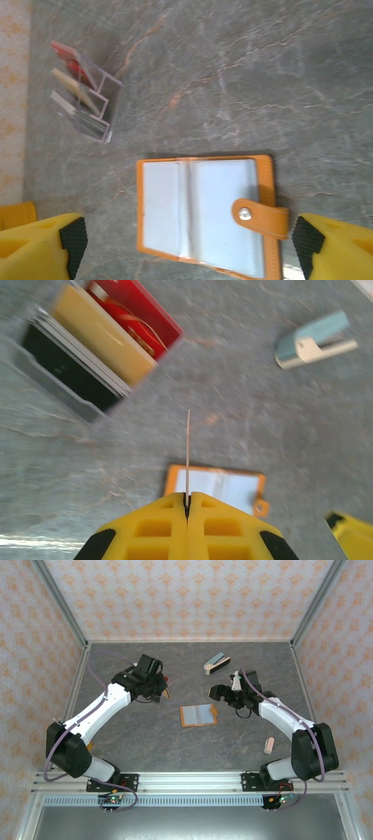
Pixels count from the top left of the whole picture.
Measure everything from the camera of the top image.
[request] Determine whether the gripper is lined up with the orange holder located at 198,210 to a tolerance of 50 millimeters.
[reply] no
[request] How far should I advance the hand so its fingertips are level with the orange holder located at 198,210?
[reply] Around 94 millimeters to go.
